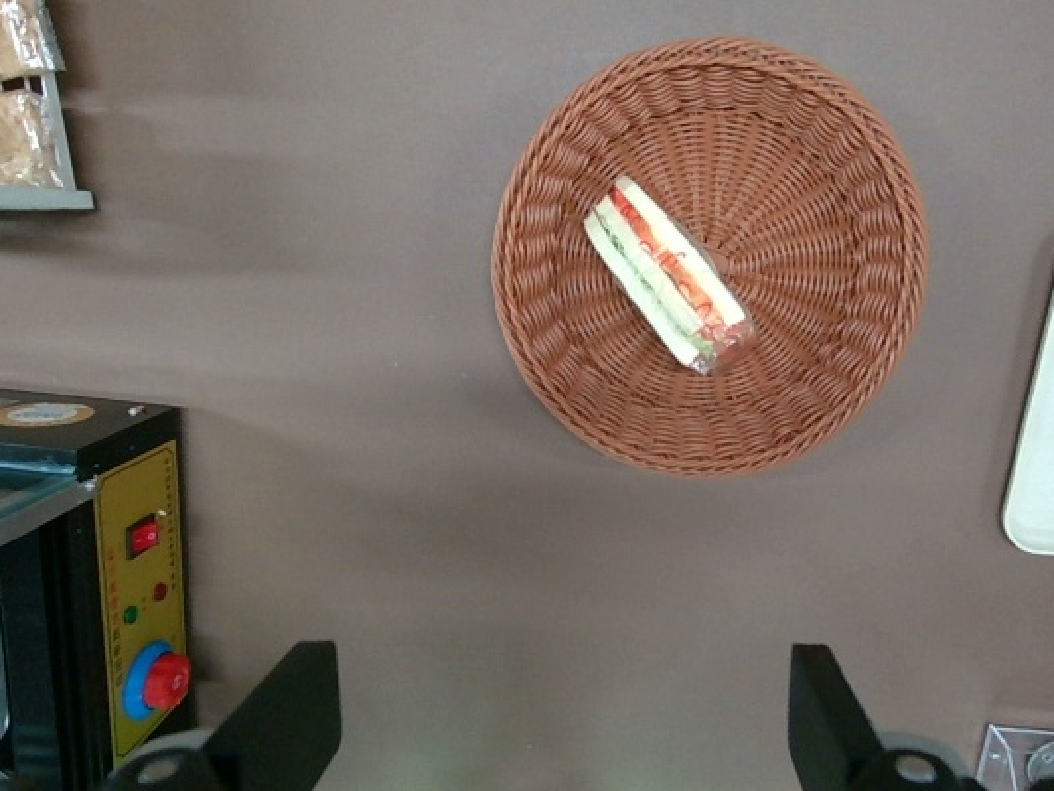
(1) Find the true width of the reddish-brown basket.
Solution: roughly 29.1 centimeters
